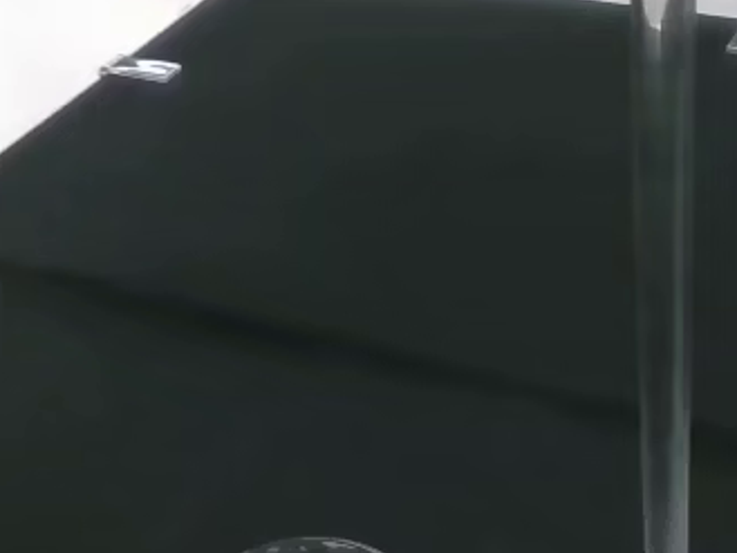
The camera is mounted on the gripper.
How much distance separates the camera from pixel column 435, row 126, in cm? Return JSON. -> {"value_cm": 71.6}
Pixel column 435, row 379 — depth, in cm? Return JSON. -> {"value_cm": 55.7}
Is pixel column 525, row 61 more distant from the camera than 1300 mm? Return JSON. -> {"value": false}
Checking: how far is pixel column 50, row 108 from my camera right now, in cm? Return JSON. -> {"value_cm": 235.8}
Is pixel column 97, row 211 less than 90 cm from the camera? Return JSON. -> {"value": true}
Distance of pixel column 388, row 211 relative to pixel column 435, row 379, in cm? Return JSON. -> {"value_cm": 12.7}
